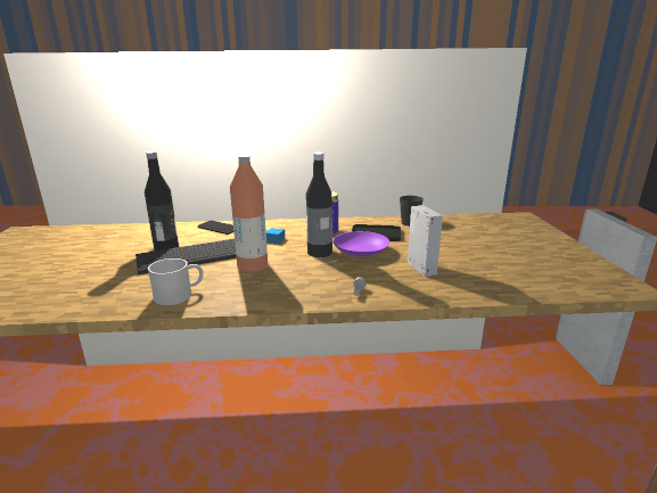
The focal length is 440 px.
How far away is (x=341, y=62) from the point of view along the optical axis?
1.687 metres

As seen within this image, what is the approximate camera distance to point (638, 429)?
1.740m

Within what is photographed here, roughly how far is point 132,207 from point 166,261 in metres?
0.881

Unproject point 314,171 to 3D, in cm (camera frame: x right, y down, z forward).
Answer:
(-3.9, -21.1, 123.5)

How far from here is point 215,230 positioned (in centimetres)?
151.0

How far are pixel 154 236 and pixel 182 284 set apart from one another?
0.358 metres

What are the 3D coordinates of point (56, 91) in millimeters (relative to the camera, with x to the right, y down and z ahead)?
(-1031, -587, 1653)

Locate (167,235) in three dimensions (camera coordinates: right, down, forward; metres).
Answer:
(-0.489, -0.035, 1.330)

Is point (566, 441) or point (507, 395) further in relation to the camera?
point (507, 395)

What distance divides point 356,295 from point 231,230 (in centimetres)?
61.8

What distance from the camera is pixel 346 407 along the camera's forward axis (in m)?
1.855

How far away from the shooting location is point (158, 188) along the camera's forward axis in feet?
4.196

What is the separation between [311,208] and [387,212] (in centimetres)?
74.1

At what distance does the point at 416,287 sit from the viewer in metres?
1.125

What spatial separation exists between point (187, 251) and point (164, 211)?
13.6 centimetres

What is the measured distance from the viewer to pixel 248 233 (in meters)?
1.176

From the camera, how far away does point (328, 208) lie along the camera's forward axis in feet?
4.136

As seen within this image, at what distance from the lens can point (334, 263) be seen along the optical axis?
1.264 m

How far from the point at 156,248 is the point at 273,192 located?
2.097 feet
